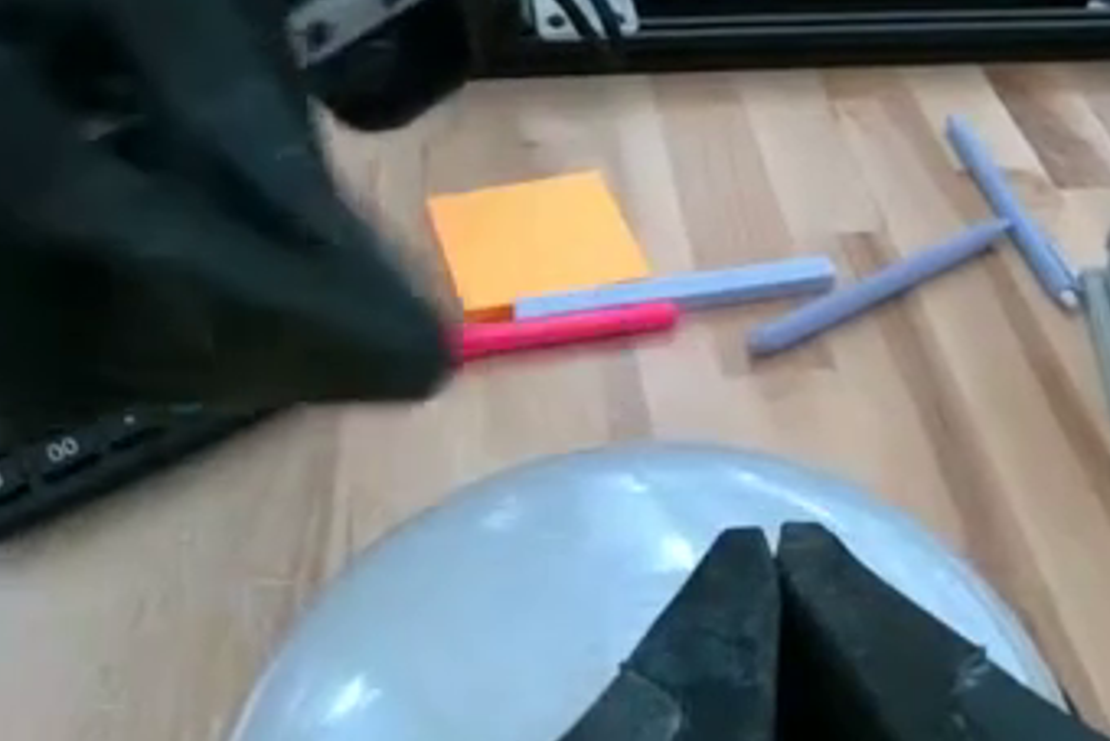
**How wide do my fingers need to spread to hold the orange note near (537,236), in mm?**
Looks like 61 mm.

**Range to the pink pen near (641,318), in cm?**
The depth is 33.3 cm.

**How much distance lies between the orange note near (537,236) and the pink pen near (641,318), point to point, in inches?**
Around 2.0 in, point to point.

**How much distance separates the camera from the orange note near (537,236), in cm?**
35.6 cm, roughly.

